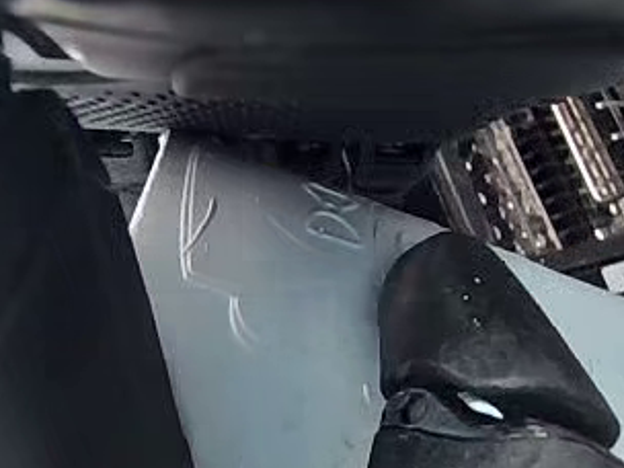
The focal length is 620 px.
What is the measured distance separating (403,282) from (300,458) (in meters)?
0.03

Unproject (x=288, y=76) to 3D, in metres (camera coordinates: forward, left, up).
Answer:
(0.066, 0.003, 0.017)

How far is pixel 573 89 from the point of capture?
2.78 inches

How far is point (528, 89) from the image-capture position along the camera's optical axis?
0.228 feet

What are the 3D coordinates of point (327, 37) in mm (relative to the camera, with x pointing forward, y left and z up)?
(60, -1, 19)

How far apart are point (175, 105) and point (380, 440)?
0.159ft

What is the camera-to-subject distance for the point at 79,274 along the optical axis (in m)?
0.06

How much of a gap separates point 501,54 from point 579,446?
0.04 meters

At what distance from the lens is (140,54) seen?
62 mm

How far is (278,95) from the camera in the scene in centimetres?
7.0

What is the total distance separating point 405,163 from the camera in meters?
0.11

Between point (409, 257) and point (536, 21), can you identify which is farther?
point (409, 257)

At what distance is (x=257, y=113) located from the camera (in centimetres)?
7.9

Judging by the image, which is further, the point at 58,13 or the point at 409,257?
the point at 409,257

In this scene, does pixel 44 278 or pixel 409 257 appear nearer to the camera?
pixel 44 278

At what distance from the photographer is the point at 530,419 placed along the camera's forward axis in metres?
0.07

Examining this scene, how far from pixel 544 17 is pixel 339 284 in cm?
4.9

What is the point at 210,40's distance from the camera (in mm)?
60

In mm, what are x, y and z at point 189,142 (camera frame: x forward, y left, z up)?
(92, 18, 14)
